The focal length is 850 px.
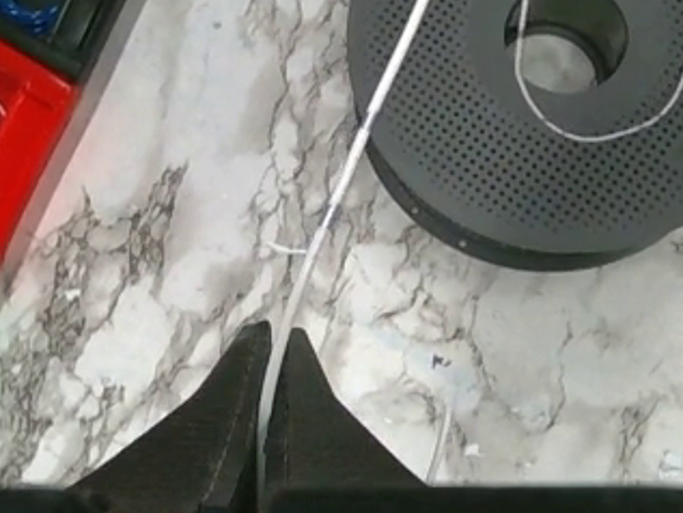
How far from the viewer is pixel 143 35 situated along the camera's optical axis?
46.9 cm

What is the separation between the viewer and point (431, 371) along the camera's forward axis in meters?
0.429

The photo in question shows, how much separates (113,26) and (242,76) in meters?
0.081

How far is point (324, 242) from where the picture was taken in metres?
0.442

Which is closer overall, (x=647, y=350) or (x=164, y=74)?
(x=647, y=350)

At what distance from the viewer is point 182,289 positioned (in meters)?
0.444

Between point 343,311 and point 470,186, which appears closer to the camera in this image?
point 470,186

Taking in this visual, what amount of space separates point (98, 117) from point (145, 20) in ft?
0.202

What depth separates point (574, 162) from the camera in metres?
0.373

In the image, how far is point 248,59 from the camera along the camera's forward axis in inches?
18.21

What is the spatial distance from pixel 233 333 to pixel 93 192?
0.110 meters

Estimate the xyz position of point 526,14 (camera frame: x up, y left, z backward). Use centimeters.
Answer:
(12.3, -9.4, -42.8)

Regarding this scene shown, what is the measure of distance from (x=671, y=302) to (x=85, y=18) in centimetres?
33.3

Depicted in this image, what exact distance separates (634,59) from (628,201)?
0.065m

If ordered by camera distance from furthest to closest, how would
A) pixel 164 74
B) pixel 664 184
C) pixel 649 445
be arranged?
pixel 164 74 → pixel 649 445 → pixel 664 184

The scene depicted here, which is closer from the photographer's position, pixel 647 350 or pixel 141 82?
pixel 647 350

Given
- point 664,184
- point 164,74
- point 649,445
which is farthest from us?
point 164,74

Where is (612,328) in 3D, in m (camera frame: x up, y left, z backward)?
(-0.036, -0.135, -0.427)

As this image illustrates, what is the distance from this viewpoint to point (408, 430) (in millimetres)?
426

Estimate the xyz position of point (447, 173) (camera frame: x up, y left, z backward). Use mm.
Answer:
(37, -47, -376)

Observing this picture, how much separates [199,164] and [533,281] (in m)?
0.186

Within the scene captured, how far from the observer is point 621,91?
0.377 meters

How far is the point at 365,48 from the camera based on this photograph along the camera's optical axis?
38.8cm
